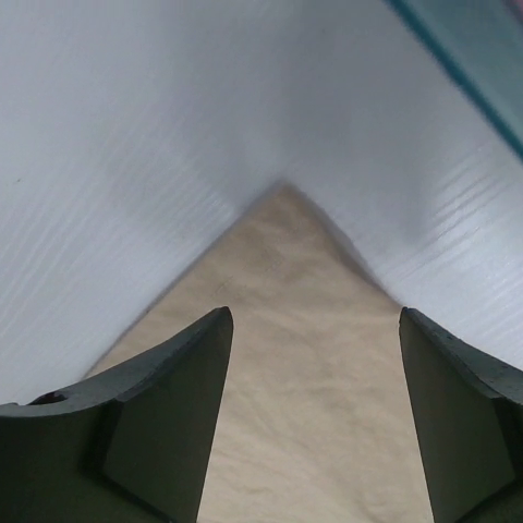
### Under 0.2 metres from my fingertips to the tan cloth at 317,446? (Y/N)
Y

